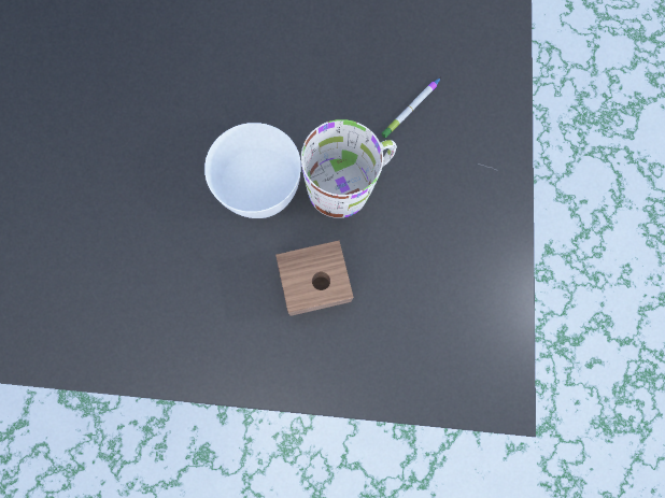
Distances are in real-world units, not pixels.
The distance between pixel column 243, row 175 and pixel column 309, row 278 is 186mm.
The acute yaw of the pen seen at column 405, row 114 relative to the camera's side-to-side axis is 47 deg.
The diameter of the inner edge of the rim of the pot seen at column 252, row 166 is 121mm.
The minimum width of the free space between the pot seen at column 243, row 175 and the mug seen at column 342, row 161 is 4mm.
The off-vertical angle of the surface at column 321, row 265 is 90 deg.
